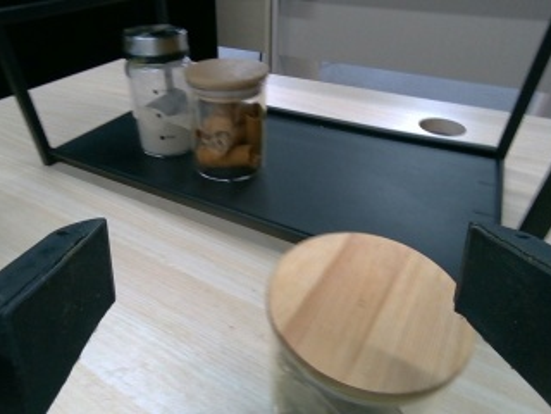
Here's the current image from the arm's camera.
Query: How far into the scene is the surface at (532, 25), counting from the camera?
Options: 57.1 inches | 101.9 inches
Result: 57.1 inches
Query: How far into the scene is the surface at (402, 116), counting from the camera?
Options: 191.7 inches | 89.6 inches | 19.6 inches | 41.9 inches
Result: 19.6 inches
Query: How far into the scene is the surface at (136, 187), counting from the camera?
Options: 29.0 inches | 13.4 inches
Result: 13.4 inches
Query: How far into the scene is the surface at (169, 183), counting from the camera?
Options: 48.6 inches | 13.3 inches | 93.1 inches | 25.4 inches
Result: 13.3 inches
Query: How far into the scene is the surface at (81, 80), counting from the camera?
Options: 47.4 inches | 23.5 inches
Result: 23.5 inches
